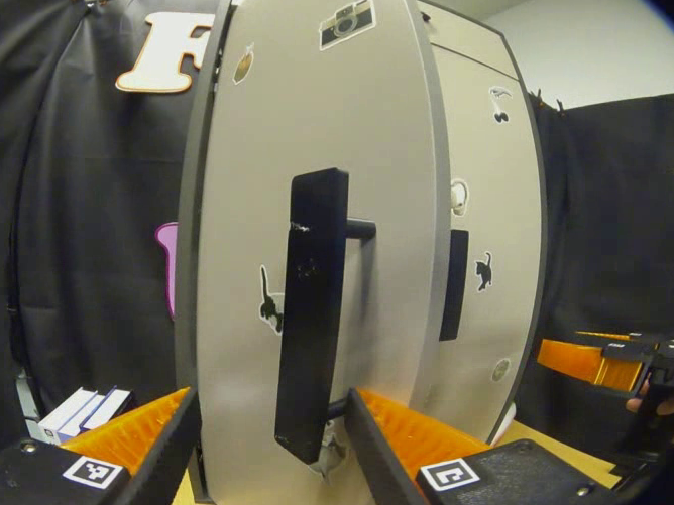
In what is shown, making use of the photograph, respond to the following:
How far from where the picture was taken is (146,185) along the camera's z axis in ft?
1.86

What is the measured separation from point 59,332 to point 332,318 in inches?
27.13

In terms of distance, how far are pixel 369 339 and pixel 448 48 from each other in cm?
52.3

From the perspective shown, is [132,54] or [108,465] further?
[132,54]

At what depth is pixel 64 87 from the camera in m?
0.44

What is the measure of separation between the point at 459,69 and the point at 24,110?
2.697 ft

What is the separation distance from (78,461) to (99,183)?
675 mm

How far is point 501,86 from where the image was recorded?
447mm

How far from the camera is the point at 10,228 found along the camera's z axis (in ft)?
1.26

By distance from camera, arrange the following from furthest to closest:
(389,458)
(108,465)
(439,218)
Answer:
(439,218), (389,458), (108,465)

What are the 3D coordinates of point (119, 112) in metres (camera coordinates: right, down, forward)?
(-0.457, -0.357, 0.523)

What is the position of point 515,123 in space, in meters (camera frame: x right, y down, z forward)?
(0.315, -0.242, 0.449)

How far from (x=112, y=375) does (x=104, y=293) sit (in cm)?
22.7

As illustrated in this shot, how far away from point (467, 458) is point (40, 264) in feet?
2.43

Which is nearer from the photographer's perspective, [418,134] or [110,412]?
[418,134]

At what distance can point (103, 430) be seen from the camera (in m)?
0.08

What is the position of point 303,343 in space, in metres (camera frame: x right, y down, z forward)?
(-0.014, 0.047, 0.142)

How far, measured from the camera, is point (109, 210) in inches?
21.22

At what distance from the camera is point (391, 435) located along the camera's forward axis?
10.4 centimetres

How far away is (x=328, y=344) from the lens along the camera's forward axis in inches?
5.16

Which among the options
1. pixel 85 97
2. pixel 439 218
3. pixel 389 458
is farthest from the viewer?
pixel 85 97

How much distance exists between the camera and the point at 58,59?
0.39 metres

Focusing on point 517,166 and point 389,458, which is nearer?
point 389,458
